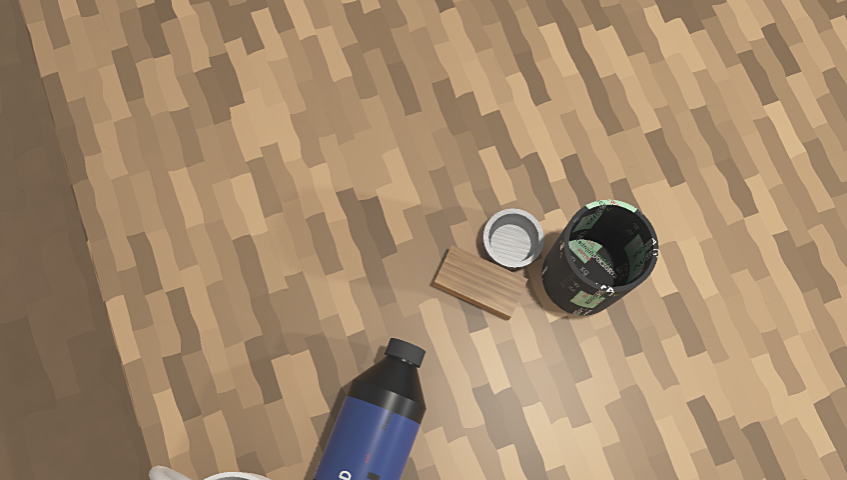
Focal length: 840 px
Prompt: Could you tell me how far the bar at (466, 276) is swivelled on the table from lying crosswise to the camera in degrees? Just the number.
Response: 25

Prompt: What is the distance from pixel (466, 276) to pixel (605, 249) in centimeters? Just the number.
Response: 12.2

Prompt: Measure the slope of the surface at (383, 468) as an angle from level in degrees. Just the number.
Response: 32

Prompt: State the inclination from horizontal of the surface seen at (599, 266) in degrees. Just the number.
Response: 0

